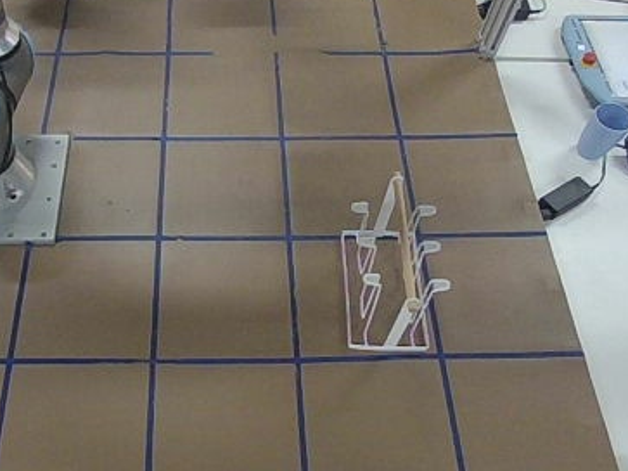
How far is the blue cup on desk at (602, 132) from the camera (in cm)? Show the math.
Edge pixels: (585, 158), (620, 105)
Real size ~ 12.8 cm
Size in pixels = sqrt((620 - 585)**2 + (158 - 105)**2) = 64 px
Focal length ~ 640 px
Depth = focal length * real size / size in pixels = 640 * 12.8 / 64 = 128.0 cm
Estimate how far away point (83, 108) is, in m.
1.340
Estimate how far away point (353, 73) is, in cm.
139.3
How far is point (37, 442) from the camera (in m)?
1.001
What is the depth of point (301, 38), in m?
1.448
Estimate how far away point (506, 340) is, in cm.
107.7
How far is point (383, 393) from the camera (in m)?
1.031
